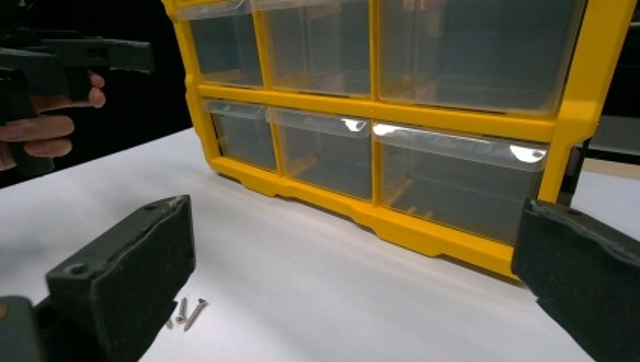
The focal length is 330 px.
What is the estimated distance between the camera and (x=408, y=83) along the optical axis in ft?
0.758

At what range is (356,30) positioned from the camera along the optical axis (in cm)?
24.0

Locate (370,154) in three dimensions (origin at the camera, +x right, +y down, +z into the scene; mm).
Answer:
(43, -22, 278)

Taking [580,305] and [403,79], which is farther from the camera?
[403,79]

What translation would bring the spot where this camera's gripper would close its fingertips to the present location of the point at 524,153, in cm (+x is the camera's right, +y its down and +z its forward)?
(11.2, -2.3, 8.1)

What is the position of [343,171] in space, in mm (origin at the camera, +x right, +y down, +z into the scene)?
(22, -9, 308)

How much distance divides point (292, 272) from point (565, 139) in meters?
0.205

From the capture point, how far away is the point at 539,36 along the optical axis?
6.83 inches

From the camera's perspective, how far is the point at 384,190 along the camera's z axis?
284mm

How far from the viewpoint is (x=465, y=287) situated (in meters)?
0.233

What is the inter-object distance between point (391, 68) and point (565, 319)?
0.199 meters

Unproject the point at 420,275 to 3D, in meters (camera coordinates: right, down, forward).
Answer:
(0.076, 0.072, 0.248)

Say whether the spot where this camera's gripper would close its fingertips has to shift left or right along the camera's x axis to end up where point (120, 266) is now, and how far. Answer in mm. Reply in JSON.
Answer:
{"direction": "left", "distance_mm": 47}

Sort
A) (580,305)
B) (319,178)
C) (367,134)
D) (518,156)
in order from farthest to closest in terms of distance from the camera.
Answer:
(319,178) > (367,134) > (518,156) > (580,305)

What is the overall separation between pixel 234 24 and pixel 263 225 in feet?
0.653

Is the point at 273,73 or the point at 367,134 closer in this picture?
the point at 367,134

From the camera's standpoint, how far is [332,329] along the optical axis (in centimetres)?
21.6

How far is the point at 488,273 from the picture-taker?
24.2 centimetres

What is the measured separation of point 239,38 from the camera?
32.2 cm

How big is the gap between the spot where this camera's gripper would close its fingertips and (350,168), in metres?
0.190

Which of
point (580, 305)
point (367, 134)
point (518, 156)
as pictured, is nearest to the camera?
point (580, 305)

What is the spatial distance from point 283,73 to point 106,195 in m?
0.301

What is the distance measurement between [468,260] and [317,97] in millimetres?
178

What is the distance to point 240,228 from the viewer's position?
0.331m

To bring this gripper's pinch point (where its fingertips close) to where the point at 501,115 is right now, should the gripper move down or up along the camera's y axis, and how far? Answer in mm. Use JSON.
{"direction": "up", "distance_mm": 46}

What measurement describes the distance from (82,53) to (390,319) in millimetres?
317
